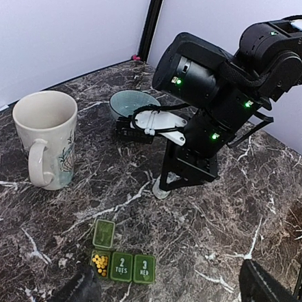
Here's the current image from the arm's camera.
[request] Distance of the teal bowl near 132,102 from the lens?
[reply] 524 mm.
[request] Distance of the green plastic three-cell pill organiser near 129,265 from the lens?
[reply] 282 mm.
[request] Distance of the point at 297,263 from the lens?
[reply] 342 mm.
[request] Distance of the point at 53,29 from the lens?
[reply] 499 mm.
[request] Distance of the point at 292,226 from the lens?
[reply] 404 mm.
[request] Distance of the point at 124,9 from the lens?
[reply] 647 mm.
